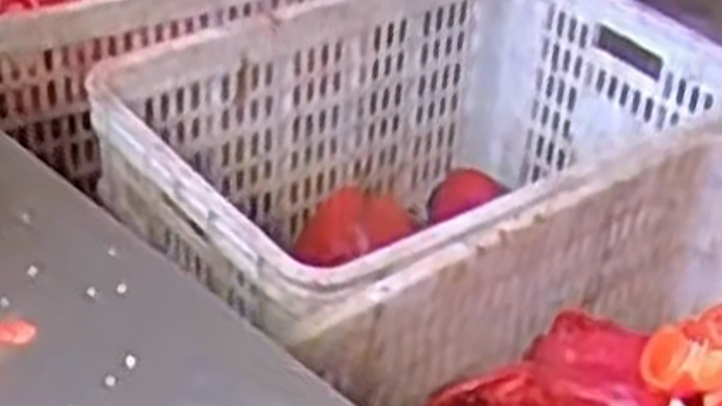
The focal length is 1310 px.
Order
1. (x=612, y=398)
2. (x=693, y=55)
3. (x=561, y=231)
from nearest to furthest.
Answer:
(x=612, y=398), (x=561, y=231), (x=693, y=55)

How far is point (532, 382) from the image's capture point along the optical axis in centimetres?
93.0

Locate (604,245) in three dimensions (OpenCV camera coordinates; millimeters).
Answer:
(200, 34, 1083)

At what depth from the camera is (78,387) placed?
2.193 ft

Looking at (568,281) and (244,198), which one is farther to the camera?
(244,198)

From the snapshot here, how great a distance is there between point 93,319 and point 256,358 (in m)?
0.10

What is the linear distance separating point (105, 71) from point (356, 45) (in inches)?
10.88

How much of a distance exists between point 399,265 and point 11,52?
484mm

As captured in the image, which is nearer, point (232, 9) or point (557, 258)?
point (557, 258)

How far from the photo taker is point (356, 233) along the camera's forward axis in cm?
137.3

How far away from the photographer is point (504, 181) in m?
1.52

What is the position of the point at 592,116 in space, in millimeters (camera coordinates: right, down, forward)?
(245, -92, 1393)

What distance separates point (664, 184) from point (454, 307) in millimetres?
230

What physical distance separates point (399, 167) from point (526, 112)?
15.6 cm

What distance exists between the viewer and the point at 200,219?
1.00 m

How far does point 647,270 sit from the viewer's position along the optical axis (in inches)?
45.35

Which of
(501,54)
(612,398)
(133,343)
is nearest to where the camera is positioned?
(133,343)

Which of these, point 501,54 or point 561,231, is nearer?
point 561,231

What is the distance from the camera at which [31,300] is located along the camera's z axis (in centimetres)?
71.8

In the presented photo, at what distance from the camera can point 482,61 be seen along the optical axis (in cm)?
141.9

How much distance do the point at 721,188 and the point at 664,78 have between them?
0.23 meters

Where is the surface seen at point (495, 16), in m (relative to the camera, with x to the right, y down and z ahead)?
(0.144, -0.199, 1.402)

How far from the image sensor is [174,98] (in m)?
1.19
